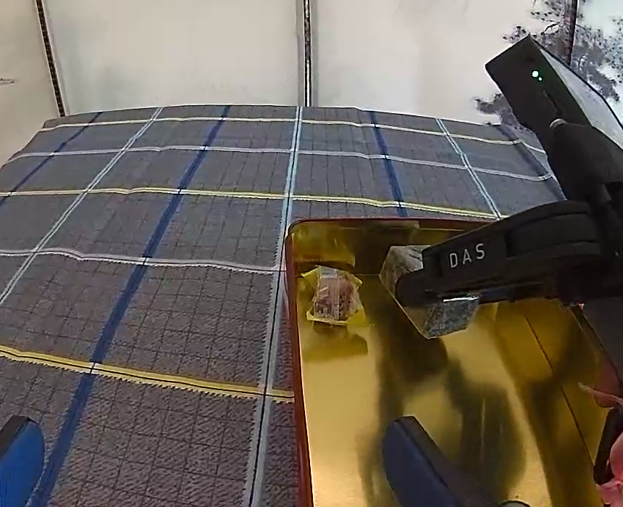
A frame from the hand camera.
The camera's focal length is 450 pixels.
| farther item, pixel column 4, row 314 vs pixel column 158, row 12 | Pixel column 158, row 12 |
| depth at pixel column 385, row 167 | 46cm |
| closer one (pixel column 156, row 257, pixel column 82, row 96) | Pixel column 156, row 257 |
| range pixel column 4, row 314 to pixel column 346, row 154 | 38cm |
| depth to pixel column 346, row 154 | 49cm |
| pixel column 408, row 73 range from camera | 73cm |
